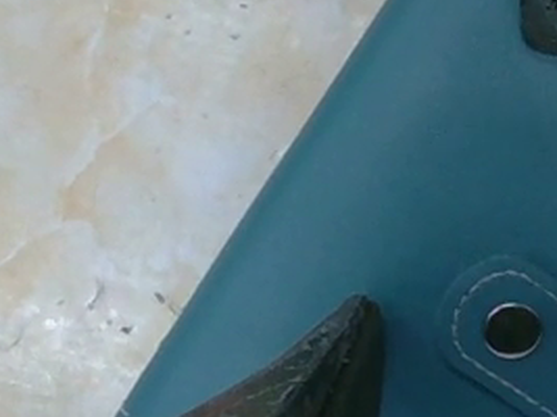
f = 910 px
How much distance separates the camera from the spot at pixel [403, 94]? 14.8 centimeters
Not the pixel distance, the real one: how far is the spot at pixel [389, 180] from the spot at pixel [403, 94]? 1.4 centimeters
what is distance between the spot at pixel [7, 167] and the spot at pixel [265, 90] 4.8 centimeters
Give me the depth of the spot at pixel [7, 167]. 18.0 centimeters
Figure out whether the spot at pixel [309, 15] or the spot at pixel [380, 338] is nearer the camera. the spot at pixel [380, 338]
